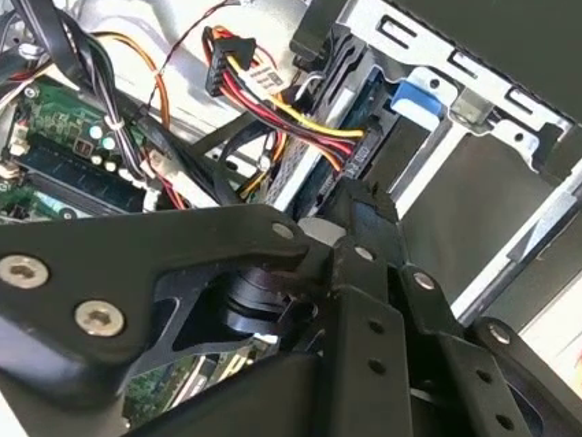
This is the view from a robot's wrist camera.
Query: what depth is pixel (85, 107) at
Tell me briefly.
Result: Somewhere near 13.4 inches.
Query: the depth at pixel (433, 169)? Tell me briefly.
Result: Roughly 7.7 inches from the viewpoint.
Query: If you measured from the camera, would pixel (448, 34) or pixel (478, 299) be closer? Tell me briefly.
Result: Pixel (448, 34) sits closer.
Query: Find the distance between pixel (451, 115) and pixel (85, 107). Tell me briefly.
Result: Approximately 9.4 inches.
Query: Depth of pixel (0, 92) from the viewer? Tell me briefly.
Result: I'd estimate 13.0 inches.
